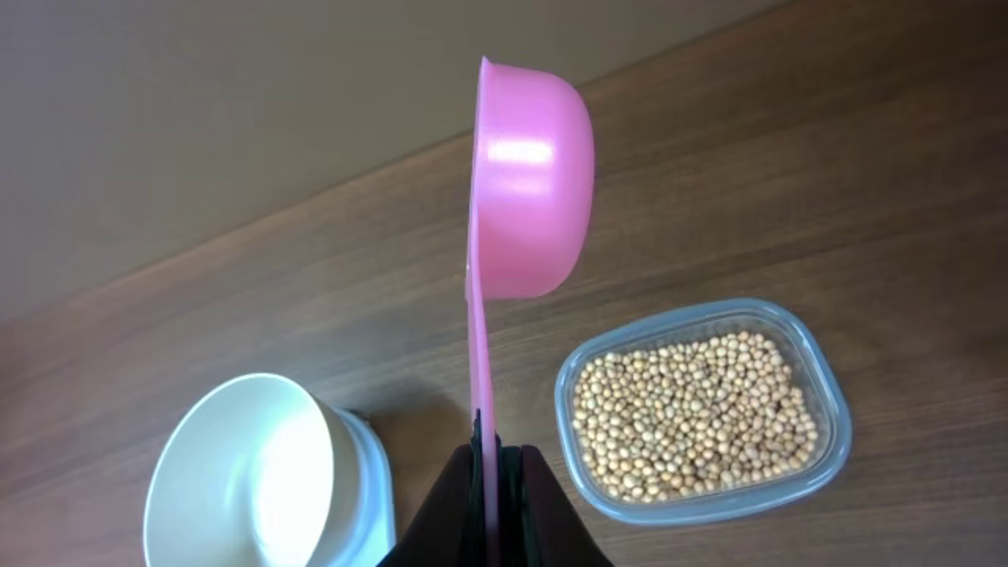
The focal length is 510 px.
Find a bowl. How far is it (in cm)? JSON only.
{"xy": [690, 323], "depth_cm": 32.8}
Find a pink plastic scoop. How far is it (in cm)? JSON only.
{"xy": [533, 151], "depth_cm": 10.6}
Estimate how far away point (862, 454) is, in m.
0.325
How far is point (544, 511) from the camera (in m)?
0.067
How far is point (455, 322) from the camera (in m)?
0.469
